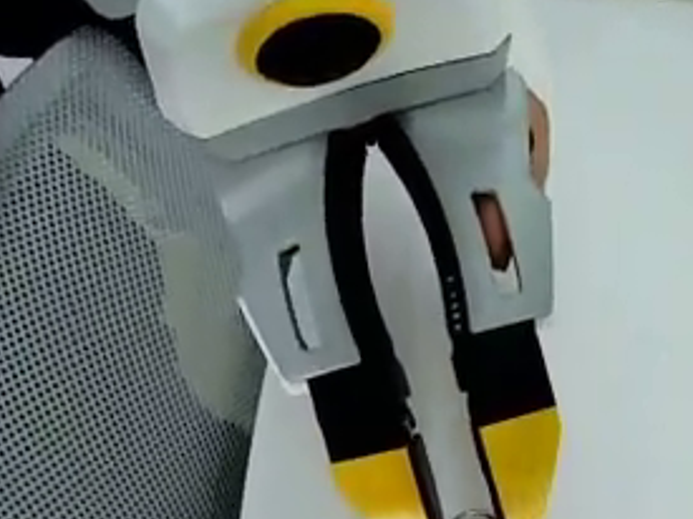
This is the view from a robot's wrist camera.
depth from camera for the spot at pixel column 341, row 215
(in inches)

approximately 5 inches

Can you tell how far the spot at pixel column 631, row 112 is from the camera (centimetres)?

approximately 33 centimetres

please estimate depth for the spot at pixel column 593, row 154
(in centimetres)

approximately 31 centimetres

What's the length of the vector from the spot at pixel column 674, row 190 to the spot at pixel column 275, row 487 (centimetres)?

approximately 28 centimetres

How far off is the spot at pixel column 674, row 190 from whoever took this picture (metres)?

approximately 0.28 metres

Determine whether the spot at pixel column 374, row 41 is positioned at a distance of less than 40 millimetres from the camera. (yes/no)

no

